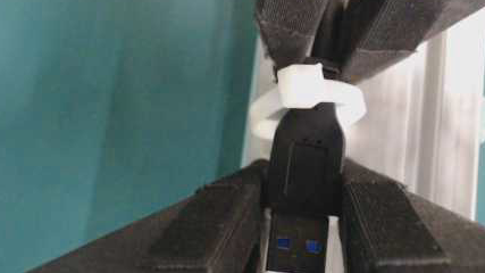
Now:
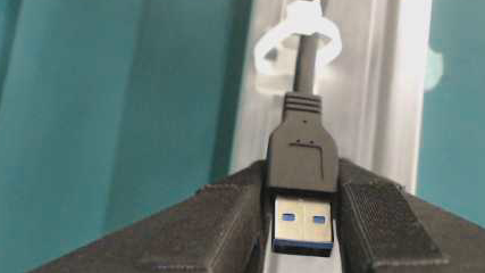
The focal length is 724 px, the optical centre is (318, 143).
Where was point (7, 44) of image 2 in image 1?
out of view
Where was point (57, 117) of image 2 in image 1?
[13, 186]
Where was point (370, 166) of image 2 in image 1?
hidden
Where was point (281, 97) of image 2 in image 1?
hidden
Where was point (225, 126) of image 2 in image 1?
hidden
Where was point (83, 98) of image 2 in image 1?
[46, 161]
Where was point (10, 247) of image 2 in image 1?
out of view
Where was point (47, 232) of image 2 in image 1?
out of view
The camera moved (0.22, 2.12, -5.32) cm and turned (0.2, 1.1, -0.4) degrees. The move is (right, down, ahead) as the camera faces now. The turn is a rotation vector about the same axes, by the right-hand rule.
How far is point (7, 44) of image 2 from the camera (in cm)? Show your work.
Match in image 1: out of view, so can't triangulate
Depth by eye ~ 26.4 cm
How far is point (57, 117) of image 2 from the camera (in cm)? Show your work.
Match in image 1: (13, 186)
Lens distortion: small
Corrected for the turn = (13, 186) rotated by (-0.2, -1.1, 0.4) degrees = (-4, 187)
Shift in y = 187 - 117 = 70 px
Pixels from centre = 187 - 143 = 44 px
Depth = (focal length * move down - pixels from centre * move ahead) / shift = (724 * 2.12 - 44 * (-5.32)) / 70 = (1534.88 - (-234.08)) / 70 = 1768.96 / 70 = 25.3 cm
